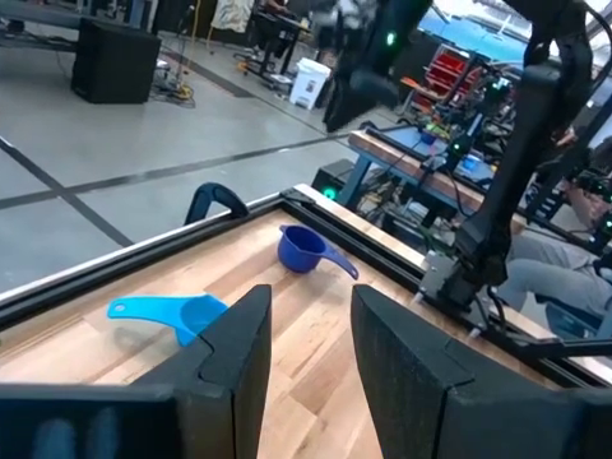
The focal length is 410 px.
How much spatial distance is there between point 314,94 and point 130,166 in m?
3.560

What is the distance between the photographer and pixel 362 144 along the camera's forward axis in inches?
72.09

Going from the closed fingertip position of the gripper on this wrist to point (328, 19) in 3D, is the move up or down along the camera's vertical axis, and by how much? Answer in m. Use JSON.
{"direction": "up", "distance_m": 0.263}

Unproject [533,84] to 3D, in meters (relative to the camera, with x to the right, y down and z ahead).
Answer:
(0.306, -0.195, 0.576)

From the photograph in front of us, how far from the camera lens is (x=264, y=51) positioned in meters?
5.799

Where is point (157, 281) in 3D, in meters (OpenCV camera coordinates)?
(-0.186, 0.065, 0.504)

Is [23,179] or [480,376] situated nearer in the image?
[480,376]

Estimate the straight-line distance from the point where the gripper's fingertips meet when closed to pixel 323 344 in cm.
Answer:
44.5

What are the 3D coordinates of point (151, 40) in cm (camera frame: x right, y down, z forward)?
(-122.0, -149.0, 317.1)

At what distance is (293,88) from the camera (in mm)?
5576

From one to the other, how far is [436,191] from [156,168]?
5.840 feet

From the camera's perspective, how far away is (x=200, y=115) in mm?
3866

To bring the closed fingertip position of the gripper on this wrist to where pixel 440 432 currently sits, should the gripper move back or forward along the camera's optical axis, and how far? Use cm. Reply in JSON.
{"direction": "back", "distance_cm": 4.7}

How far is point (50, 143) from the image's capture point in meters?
2.356

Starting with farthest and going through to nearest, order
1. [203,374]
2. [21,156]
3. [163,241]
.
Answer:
[21,156]
[163,241]
[203,374]

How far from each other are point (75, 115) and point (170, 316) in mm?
2951

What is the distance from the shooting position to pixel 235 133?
12.703 feet

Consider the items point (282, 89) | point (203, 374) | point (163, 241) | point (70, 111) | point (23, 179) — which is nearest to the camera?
point (203, 374)

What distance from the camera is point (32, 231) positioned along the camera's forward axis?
66.73 inches

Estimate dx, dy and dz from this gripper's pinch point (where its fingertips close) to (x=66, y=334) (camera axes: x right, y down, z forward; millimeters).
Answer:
(-238, 83, 278)

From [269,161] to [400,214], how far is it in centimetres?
140.8

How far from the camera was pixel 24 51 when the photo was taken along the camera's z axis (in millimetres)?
3395

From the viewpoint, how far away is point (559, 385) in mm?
693

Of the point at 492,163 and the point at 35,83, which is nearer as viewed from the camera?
the point at 492,163

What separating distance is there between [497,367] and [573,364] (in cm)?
81.8

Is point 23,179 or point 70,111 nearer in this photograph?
point 23,179

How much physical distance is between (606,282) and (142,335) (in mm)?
2272
